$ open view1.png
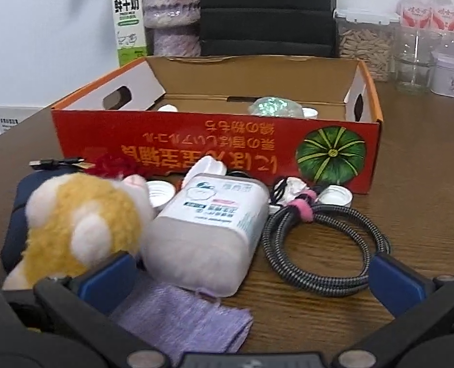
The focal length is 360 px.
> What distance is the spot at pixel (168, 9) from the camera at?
65 cm
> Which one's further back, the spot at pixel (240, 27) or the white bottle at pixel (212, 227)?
The spot at pixel (240, 27)
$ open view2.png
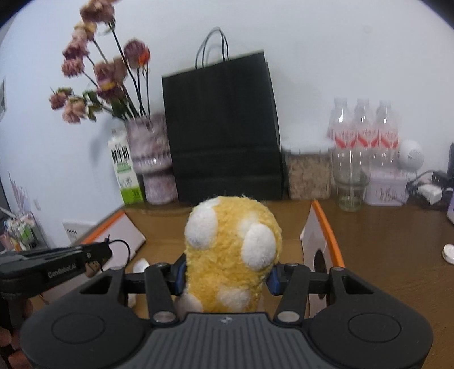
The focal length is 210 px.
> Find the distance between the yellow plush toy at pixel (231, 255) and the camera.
9 cm
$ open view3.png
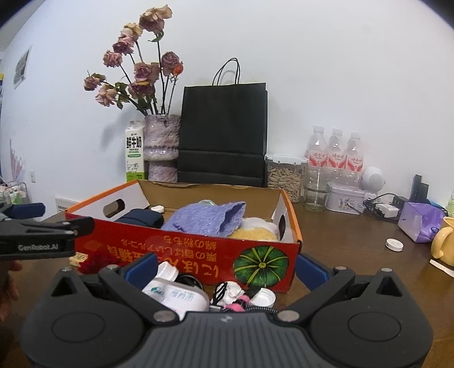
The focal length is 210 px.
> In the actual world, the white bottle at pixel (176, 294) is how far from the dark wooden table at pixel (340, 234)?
35 cm
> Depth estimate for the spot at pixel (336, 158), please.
56 cm
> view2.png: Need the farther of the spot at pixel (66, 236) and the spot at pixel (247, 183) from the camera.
The spot at pixel (66, 236)
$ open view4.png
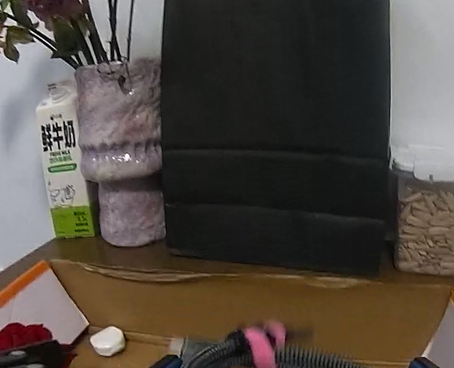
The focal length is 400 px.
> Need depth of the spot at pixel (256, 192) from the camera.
44 cm
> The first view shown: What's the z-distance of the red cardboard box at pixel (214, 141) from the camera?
31 cm
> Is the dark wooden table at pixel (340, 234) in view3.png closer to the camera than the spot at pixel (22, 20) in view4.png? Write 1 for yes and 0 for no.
1
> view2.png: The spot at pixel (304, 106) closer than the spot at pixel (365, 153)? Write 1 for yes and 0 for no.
0
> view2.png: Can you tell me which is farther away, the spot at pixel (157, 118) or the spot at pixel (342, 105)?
The spot at pixel (157, 118)
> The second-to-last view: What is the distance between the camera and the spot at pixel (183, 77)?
64 cm
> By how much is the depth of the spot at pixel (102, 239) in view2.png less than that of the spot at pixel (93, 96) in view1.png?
12 cm
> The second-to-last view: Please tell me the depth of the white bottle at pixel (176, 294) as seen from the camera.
17 cm
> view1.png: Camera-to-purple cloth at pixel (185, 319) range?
20 cm
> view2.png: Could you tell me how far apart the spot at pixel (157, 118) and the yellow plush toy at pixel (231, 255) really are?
48 cm
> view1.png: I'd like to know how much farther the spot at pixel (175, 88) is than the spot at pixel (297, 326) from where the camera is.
35 cm
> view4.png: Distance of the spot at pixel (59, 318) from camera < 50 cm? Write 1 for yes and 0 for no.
1
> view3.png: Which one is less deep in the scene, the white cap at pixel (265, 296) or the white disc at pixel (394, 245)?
The white cap
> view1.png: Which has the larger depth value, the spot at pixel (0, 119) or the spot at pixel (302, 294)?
The spot at pixel (0, 119)
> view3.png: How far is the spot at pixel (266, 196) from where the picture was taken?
43 cm
